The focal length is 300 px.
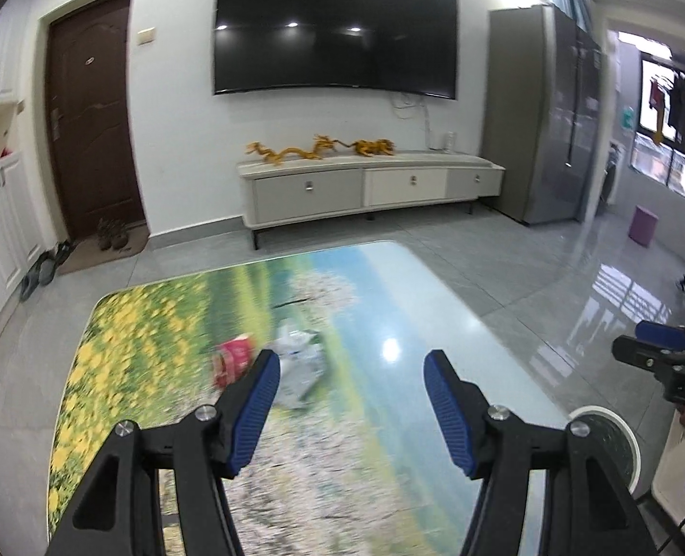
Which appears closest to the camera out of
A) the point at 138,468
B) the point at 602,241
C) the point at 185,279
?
the point at 138,468

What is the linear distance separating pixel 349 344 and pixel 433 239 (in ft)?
4.609

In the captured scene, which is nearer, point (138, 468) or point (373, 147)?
point (138, 468)

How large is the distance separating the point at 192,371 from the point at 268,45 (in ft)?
4.965

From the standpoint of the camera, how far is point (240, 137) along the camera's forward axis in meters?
1.394

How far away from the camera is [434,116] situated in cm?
176.2

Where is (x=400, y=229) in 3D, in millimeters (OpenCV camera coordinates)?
(341, -290, 1720)

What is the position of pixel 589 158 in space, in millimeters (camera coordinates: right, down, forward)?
(2184, -1065, 1776)

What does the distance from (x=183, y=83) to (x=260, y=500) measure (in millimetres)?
1654

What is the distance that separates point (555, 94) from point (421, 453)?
7.208ft

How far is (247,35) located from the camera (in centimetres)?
103.4

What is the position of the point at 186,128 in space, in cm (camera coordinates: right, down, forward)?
(-81.6, -77.4, 124.0)

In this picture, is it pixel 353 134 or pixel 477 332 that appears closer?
pixel 477 332

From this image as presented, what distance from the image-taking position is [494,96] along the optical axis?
1.719 metres

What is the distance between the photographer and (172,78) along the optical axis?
105.6cm

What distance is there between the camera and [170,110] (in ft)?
3.771

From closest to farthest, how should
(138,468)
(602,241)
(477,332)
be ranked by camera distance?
(138,468), (477,332), (602,241)

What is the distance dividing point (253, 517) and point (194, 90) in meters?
1.651

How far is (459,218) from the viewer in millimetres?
1906

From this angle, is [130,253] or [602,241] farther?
[602,241]

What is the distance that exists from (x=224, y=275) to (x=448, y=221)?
5.600ft

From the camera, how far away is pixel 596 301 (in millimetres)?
1139

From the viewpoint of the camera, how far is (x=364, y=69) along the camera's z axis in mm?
1368
